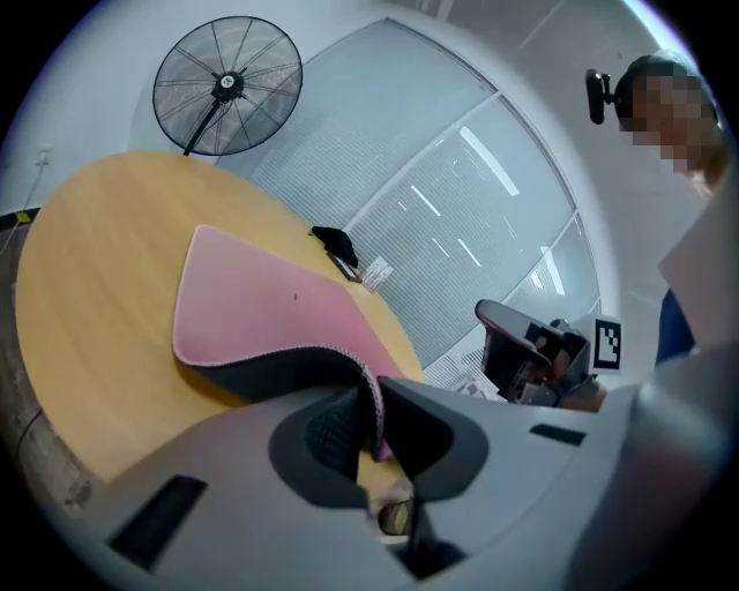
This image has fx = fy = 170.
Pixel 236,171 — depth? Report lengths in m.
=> approximately 0.784 m
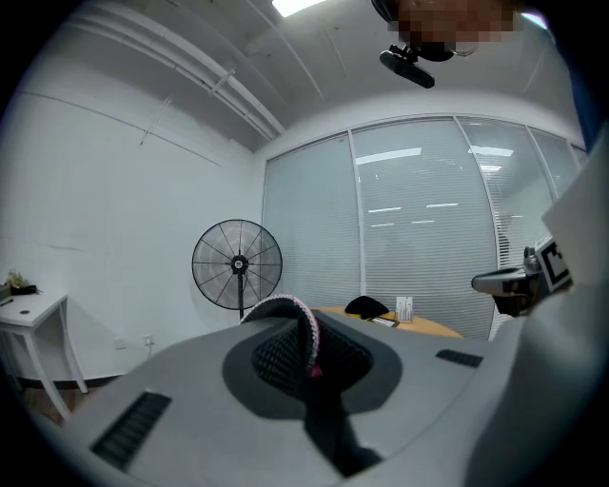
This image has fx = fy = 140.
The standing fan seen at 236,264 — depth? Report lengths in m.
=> approximately 1.089 m
